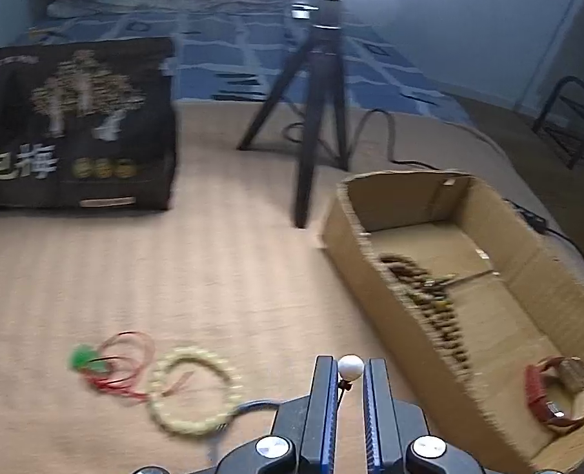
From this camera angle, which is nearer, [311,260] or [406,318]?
[406,318]

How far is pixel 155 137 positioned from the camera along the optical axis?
295mm

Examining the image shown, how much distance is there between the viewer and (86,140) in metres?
0.288

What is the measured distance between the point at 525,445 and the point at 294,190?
0.288 metres

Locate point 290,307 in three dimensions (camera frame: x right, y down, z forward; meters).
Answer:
(-0.002, 0.052, 0.289)

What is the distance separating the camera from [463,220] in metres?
0.380

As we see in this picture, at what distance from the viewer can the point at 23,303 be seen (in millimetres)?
245

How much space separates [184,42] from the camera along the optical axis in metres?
0.706

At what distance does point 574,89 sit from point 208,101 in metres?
2.002

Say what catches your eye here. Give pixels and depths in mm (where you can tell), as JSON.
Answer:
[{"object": "cardboard box", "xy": [514, 249], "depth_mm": 330}, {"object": "red-strapped watch", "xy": [556, 388], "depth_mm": 254}, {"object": "cream bead bracelet", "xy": [195, 391]}, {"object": "white bead", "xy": [350, 365]}]

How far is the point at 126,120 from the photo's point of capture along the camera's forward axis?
0.286 m

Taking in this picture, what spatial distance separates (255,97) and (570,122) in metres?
2.243

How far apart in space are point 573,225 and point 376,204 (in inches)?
46.54

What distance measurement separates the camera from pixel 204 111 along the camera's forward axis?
1.560 feet

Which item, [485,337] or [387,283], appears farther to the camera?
[485,337]

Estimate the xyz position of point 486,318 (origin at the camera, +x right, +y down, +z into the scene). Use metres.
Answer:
(0.165, 0.068, 0.305)

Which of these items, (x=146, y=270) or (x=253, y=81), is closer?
(x=146, y=270)

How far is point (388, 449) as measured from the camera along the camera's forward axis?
0.074 m
